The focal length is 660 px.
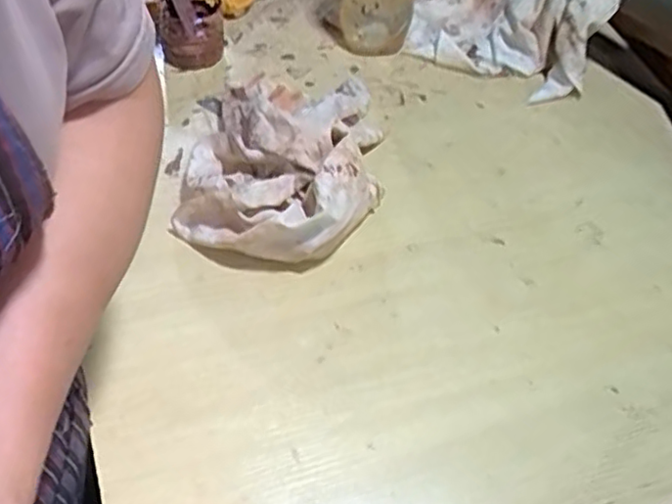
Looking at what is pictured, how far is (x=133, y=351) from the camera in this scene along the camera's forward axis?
1.419 ft

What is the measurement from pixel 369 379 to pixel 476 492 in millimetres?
96

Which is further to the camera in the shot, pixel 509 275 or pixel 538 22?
pixel 538 22

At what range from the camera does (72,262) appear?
27.5 cm

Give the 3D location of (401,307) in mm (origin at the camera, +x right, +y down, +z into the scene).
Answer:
(45, 42, 482)

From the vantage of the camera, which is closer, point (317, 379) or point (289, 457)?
point (289, 457)

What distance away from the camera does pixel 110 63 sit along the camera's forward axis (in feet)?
0.934

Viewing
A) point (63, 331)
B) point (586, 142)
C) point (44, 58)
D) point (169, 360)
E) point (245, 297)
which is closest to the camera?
point (44, 58)

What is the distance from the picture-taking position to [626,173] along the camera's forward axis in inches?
23.97

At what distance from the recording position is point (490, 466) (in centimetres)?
40.5

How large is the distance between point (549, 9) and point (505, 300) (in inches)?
13.41

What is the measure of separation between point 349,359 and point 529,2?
1.455 feet

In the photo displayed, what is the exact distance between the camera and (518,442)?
0.417 meters

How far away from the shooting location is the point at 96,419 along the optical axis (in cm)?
39.1

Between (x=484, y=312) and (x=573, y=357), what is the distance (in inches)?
2.56

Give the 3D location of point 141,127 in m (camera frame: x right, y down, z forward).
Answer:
(-0.093, -0.058, 0.312)

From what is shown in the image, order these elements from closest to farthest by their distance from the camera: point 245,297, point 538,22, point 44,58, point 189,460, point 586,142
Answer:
1. point 44,58
2. point 189,460
3. point 245,297
4. point 586,142
5. point 538,22

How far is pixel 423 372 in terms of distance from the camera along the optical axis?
0.448 m

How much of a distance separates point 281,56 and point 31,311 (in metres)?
0.508

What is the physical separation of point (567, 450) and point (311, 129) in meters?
0.290

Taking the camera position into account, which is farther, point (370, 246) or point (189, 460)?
point (370, 246)

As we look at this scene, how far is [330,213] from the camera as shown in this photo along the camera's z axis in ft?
1.551

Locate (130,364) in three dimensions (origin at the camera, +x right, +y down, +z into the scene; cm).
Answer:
(-13.9, 7.6, 42.5)
